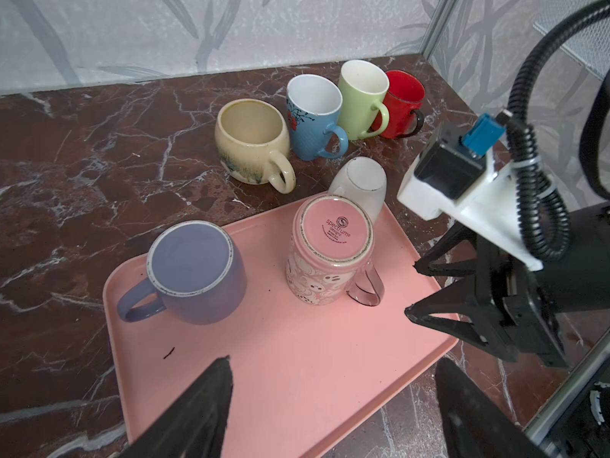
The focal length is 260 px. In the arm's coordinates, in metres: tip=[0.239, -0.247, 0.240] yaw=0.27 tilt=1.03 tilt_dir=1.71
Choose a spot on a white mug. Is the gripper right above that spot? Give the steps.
White mug: pixel (360, 184)
Where the gripper would land: (287, 391)
Offset right in the picture: about 0.060 m
Offset up in the picture: about 0.199 m
Picture right, in the arm's axes = (cos(yaw), sin(yaw)) = (cos(0.27), sin(0.27)) = (0.964, 0.267)
Picture up, in the arm's axes = (-sin(yaw), cos(yaw)) = (-0.267, 0.964)
Move = offset right * picture right + offset up * picture up = 0.060 * (0.964, 0.267) + 0.199 * (-0.267, 0.964) = (0.005, 0.208) m
Target = tip + move = (0.239, -0.247) + (0.005, 0.208) = (0.244, -0.039) m
Distance to move = sqrt(0.005^2 + 0.208^2) = 0.208 m
Lined up (within 0.02 m)? 0.208 >= 0.02, so no
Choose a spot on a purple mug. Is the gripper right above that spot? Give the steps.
Purple mug: pixel (198, 273)
Where the gripper would land: (287, 391)
Offset right in the picture: about -0.096 m
Offset up in the picture: about 0.087 m
Picture right, in the arm's axes = (cos(yaw), sin(yaw)) = (cos(0.27), sin(0.27)) = (0.964, 0.267)
Picture up, in the arm's axes = (-sin(yaw), cos(yaw)) = (-0.267, 0.964)
Move = offset right * picture right + offset up * picture up = -0.096 * (0.964, 0.267) + 0.087 * (-0.267, 0.964) = (-0.116, 0.058) m
Target = tip + move = (0.239, -0.247) + (-0.116, 0.058) = (0.123, -0.189) m
Distance to move = sqrt((-0.116)^2 + 0.058^2) = 0.130 m
Lined up (within 0.02 m)? 0.130 >= 0.02, so no
